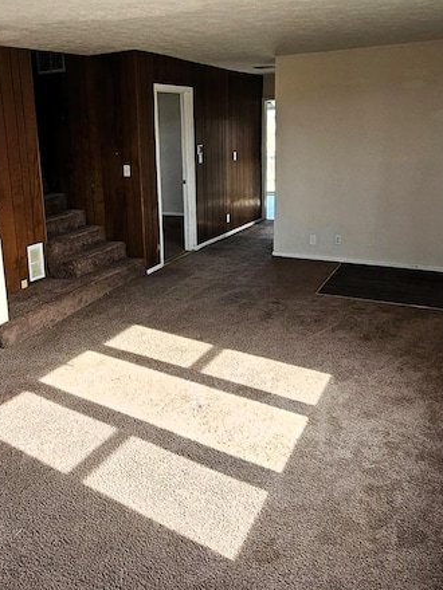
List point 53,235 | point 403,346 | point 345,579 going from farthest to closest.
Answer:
point 53,235, point 403,346, point 345,579

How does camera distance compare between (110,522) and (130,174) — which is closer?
(110,522)

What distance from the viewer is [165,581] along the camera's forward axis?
211cm

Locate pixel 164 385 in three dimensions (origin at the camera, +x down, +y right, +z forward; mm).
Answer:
(606, -406, 3597)

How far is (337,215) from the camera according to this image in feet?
21.0

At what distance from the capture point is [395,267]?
6259 mm

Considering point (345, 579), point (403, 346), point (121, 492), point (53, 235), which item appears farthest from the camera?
point (53, 235)

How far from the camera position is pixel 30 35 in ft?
13.1

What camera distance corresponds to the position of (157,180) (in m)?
6.17

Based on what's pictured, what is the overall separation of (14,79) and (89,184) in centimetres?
168

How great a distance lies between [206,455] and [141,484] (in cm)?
39

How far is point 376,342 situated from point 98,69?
410cm

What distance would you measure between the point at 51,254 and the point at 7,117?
1460 millimetres

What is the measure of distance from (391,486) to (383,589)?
0.63 meters

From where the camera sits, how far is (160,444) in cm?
295

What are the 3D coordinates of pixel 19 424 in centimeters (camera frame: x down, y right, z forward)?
(78, -124, 313)

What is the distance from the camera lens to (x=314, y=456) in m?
2.88

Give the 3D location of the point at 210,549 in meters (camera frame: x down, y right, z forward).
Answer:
(1.05, -0.06, 2.27)

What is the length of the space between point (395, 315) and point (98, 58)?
4123 millimetres

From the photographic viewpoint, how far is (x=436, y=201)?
19.3ft

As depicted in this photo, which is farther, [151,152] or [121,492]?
[151,152]

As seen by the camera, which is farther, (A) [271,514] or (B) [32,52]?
(B) [32,52]

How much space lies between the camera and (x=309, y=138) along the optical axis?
6229 millimetres
